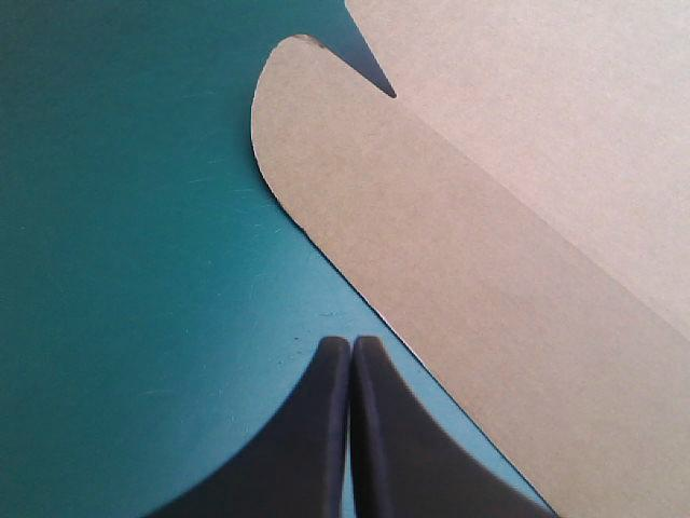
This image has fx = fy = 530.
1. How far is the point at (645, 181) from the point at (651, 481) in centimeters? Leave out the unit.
19.3
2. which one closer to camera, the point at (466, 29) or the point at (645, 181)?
point at (645, 181)
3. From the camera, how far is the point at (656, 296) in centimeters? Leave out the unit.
30.6
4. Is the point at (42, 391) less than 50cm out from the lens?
Yes
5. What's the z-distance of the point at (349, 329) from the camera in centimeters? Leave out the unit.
28.9
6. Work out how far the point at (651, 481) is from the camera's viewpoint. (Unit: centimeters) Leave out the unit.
25.1
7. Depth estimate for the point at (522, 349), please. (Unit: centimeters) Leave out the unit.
28.5
